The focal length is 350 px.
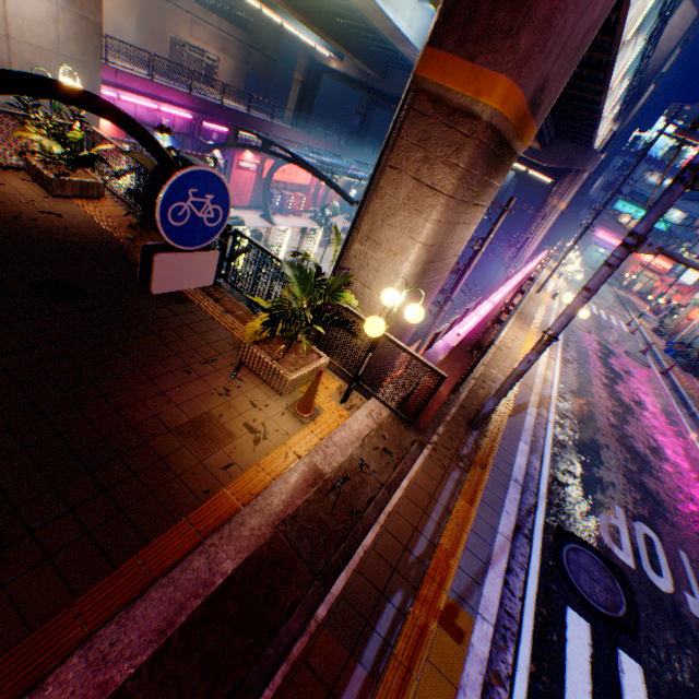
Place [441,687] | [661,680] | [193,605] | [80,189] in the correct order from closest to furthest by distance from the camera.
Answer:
[193,605], [441,687], [661,680], [80,189]

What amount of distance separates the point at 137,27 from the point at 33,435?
4788 centimetres

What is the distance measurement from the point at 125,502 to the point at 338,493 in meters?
2.35

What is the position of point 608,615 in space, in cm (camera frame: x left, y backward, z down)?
(-380, -512, 390)

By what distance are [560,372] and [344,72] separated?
38627 millimetres

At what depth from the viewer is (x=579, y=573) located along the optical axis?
5523 mm

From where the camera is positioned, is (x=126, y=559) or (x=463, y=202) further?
(x=463, y=202)

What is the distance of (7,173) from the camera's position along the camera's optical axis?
24.8ft

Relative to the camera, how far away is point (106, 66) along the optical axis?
1811 cm

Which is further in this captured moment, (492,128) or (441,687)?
(492,128)

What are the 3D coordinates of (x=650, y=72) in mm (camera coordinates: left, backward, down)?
(-21954, -25500, -20201)

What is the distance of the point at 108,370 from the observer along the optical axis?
4594mm

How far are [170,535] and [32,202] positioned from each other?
7597mm

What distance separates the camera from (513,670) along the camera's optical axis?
4020mm

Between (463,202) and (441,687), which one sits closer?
(441,687)

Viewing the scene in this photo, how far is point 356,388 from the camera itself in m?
7.84

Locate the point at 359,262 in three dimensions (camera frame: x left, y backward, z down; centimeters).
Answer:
(-19, -645, -160)

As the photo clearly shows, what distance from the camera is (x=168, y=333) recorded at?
5594 millimetres

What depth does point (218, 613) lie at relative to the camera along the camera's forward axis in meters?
3.06

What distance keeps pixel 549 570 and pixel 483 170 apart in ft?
20.9

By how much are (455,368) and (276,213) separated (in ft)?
101

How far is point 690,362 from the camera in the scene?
64.5 ft

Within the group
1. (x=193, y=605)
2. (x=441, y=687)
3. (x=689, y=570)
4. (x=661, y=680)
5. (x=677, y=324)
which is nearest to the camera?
(x=193, y=605)
